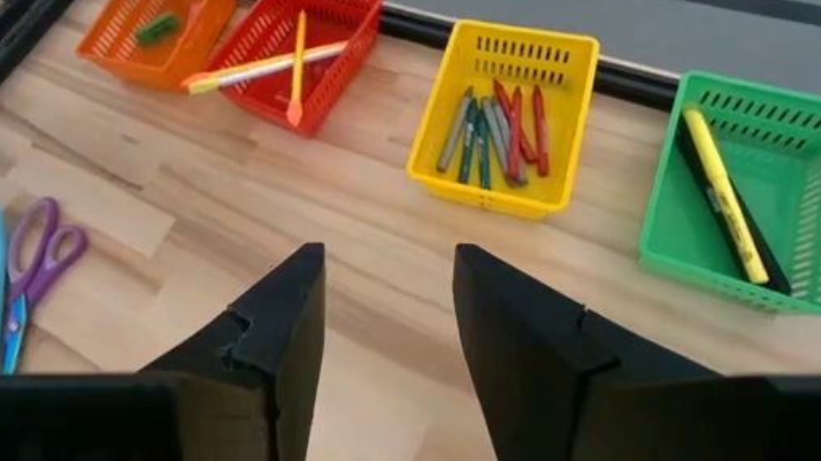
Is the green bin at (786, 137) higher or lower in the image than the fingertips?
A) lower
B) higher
B

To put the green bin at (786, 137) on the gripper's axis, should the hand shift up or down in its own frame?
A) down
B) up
A

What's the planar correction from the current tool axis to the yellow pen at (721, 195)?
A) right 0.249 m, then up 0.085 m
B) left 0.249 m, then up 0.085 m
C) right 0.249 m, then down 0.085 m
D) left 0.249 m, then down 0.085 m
C

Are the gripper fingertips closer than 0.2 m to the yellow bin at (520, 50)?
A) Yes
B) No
B

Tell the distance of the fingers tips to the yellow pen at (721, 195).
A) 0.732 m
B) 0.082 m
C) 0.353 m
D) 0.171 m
C

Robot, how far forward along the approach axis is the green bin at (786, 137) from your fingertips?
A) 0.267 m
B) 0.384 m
A

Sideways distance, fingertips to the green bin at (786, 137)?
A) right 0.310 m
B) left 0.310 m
A

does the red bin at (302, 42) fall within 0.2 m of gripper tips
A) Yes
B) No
B

